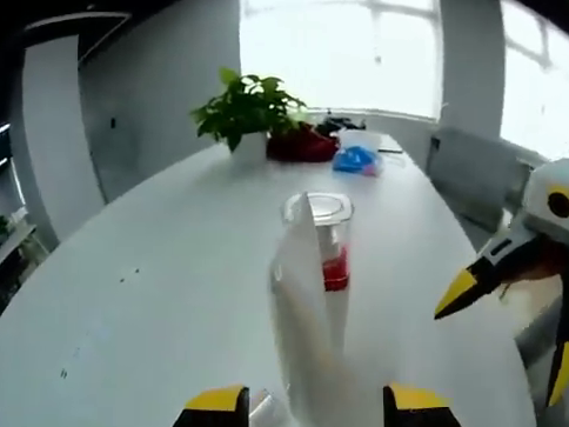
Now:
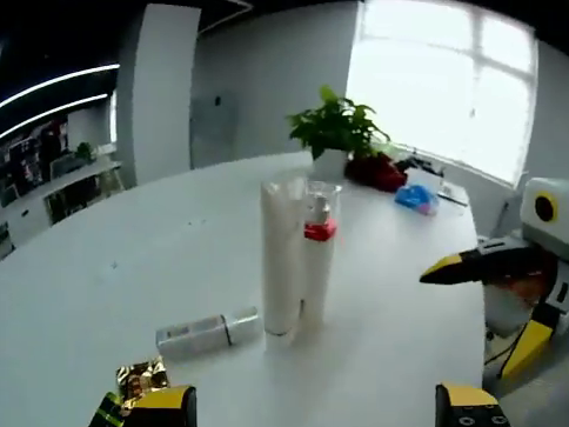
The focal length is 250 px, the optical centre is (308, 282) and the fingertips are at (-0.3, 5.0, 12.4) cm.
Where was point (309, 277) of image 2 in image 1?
[332, 324]
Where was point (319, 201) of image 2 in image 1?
[326, 231]
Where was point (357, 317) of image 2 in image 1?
[378, 343]
